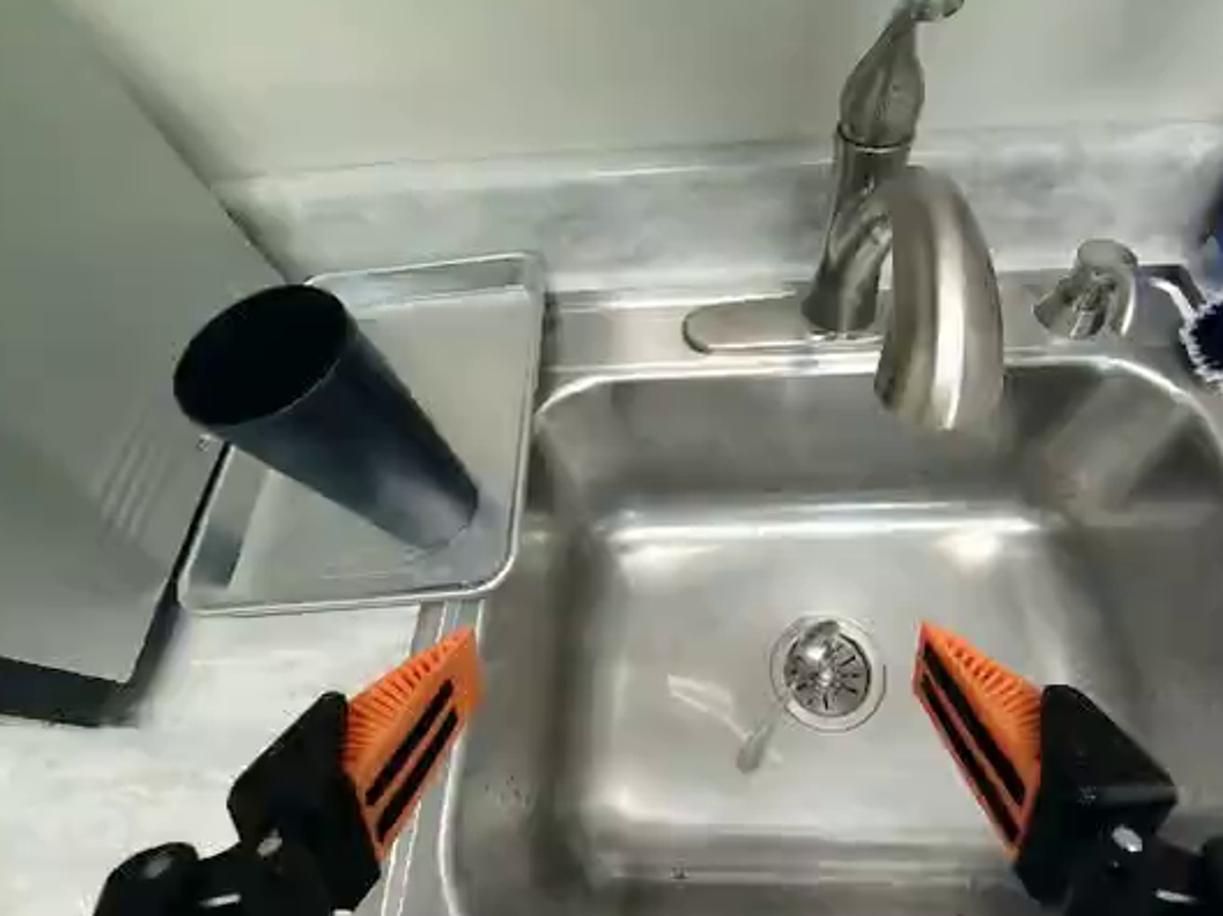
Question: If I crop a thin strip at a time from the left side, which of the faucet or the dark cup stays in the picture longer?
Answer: The faucet

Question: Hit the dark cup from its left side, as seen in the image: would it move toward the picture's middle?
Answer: Yes

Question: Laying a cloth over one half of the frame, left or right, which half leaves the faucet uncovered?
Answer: Left

